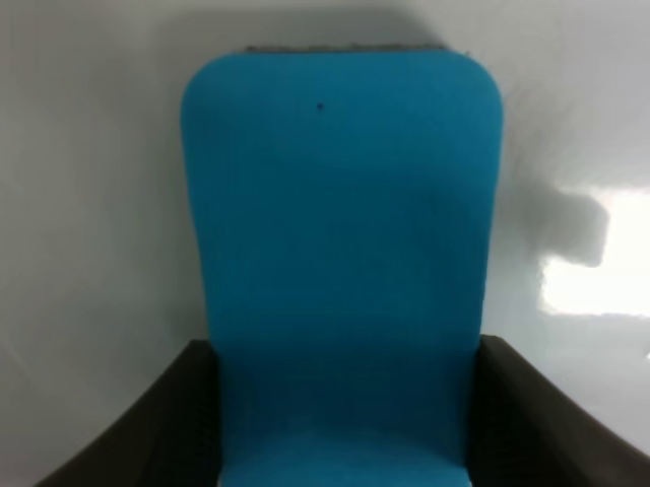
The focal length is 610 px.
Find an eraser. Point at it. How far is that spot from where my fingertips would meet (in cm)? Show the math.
Where the fingertips would meet: pixel (346, 404), depth ≈ 12.0 cm
Eraser: pixel (340, 233), depth ≈ 11.2 cm
Ahead = object depth − fingertip depth = 11.2 − 12.0 = -0.8 cm
Right of the fingertips ≈ -0.1 cm
Down from the fingertips ≈ -3.3 cm
Total distance = √(ahead² + right² + down²) = √((-0.8)² + (-0.1)² + (-3.3)²) = 3.4 cm
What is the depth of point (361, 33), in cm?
11.8
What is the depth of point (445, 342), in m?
0.119
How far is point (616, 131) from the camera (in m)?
0.119
